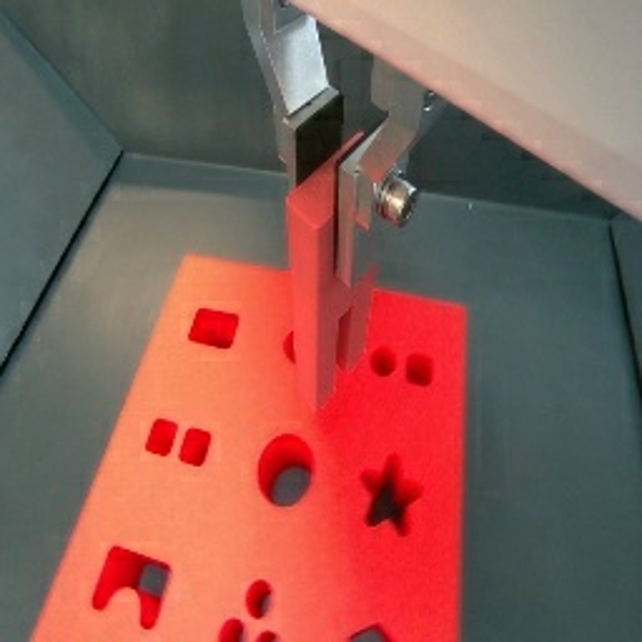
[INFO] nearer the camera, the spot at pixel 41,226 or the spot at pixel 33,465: the spot at pixel 33,465
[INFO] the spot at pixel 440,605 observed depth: 21.0 cm
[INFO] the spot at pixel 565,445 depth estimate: 29.1 cm
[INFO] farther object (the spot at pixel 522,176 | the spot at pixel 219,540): the spot at pixel 522,176
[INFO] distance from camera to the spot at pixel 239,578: 22.2 cm
